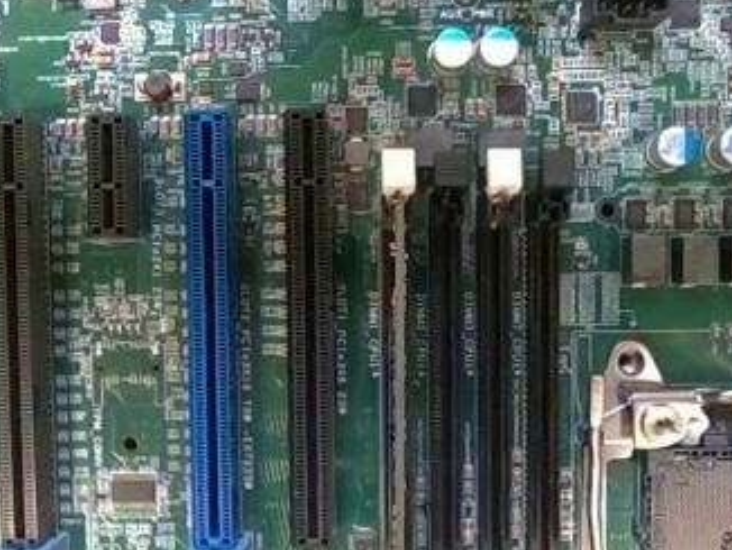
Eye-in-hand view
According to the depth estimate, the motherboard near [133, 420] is 18.9 centimetres from the camera.
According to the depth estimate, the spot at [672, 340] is 18.9 centimetres from the camera.
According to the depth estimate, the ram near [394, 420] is 18.5 centimetres from the camera.
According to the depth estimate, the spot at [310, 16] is 18.9 centimetres from the camera.
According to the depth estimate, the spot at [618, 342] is 18.9 centimetres from the camera.
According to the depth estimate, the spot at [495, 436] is 18.6 centimetres from the camera.
